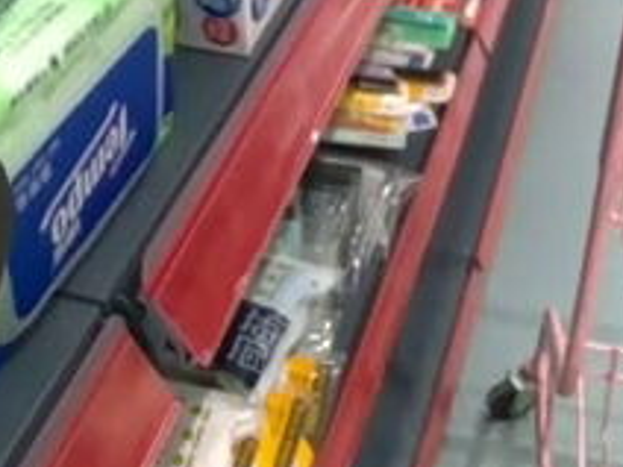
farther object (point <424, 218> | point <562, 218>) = point <562, 218>
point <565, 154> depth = 174 cm
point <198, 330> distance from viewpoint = 35 cm
